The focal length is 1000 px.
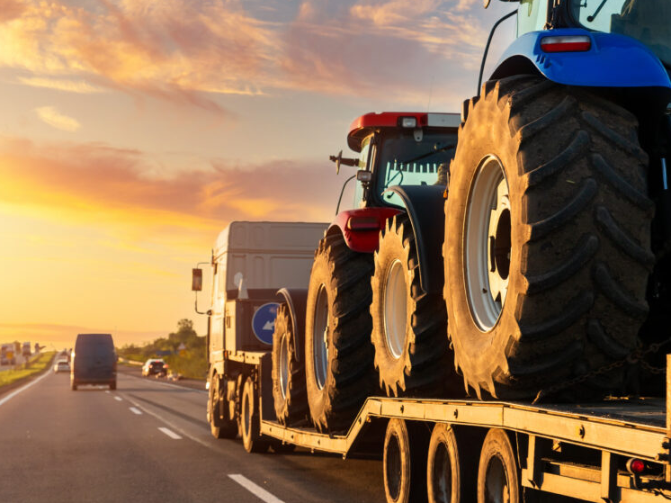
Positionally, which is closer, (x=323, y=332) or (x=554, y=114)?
(x=554, y=114)

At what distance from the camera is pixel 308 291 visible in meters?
11.4

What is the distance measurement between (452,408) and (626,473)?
6.43 feet

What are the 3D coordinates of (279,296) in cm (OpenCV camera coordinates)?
(-75, 60, 1336)

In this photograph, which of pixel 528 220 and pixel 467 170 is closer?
pixel 528 220

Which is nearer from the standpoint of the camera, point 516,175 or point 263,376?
point 516,175

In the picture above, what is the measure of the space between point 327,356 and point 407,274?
2613 millimetres

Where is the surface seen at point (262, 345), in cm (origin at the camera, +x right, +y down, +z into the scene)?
(-113, 145, 1545)

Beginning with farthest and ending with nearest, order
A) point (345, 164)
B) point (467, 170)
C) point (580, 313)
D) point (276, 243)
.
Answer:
point (276, 243) > point (345, 164) > point (467, 170) > point (580, 313)

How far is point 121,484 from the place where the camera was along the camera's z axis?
11.0 meters

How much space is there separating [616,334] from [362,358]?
4.24 metres

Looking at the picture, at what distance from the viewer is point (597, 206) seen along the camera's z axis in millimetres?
5151

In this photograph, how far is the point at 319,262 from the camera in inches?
402

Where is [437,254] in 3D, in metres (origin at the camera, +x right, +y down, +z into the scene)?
(0.74, 0.02, 7.23)

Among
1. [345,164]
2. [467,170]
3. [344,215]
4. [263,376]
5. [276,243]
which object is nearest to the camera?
[467,170]

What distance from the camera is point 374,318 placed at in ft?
27.6

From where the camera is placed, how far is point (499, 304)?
19.8ft

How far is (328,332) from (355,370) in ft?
1.53

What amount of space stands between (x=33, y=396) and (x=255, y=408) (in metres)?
27.9

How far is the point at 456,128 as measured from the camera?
399 inches

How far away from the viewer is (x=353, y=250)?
31.0ft

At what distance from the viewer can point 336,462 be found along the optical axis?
1334 centimetres

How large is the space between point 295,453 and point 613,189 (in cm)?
1012
